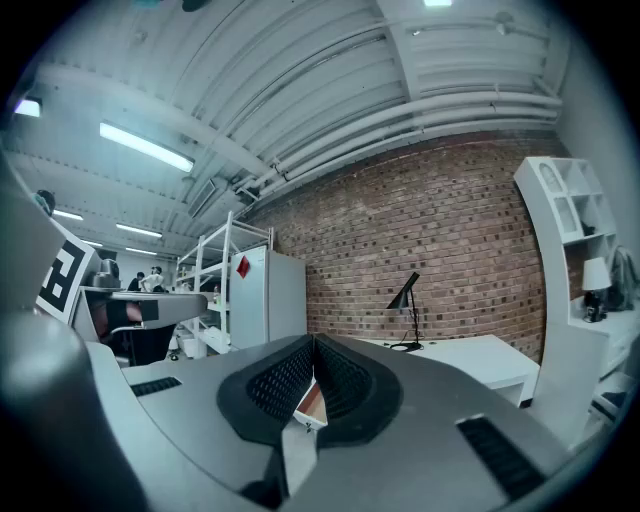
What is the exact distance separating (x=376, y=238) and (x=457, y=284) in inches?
28.88

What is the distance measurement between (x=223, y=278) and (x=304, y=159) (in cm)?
150.5

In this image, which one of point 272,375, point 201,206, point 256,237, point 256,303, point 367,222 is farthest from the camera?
point 201,206

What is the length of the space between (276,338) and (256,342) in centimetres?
15.0

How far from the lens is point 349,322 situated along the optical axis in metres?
1.25

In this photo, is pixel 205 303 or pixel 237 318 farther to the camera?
pixel 237 318

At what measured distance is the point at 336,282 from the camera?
1.38 metres

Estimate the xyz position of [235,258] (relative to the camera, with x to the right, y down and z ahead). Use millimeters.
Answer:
(-735, -6, 1264)

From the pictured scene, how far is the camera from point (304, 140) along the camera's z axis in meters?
1.50

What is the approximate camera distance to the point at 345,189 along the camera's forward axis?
148.2 centimetres

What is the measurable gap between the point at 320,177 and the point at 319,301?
1413 mm

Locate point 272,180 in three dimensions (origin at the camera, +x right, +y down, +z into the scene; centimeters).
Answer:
(-57.0, -99.7, 175.4)

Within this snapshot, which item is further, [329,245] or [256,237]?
[256,237]

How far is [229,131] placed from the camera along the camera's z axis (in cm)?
124.7

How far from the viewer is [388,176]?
1264 millimetres

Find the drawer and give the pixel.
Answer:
(311, 399)

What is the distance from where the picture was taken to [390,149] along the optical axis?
128.4 centimetres

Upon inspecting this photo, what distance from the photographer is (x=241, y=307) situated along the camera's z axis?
111.8 cm
